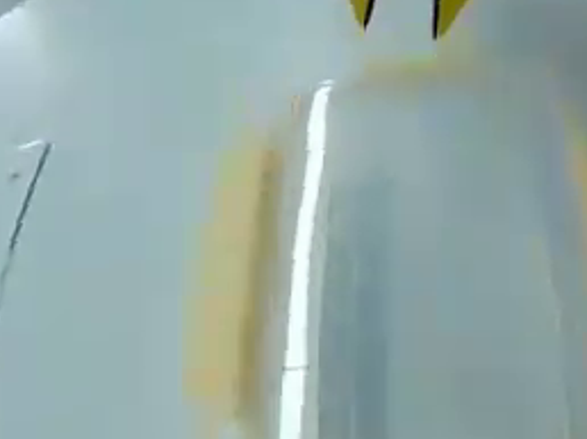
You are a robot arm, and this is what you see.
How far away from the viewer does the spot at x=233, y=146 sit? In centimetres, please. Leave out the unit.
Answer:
34.3
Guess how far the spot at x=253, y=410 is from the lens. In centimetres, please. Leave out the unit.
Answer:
24.0
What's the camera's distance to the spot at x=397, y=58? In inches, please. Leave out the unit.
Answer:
13.3
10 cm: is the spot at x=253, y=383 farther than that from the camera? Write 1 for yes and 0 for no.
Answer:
1
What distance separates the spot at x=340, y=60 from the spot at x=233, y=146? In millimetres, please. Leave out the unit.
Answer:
105
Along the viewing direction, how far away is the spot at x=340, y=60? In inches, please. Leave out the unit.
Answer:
14.0
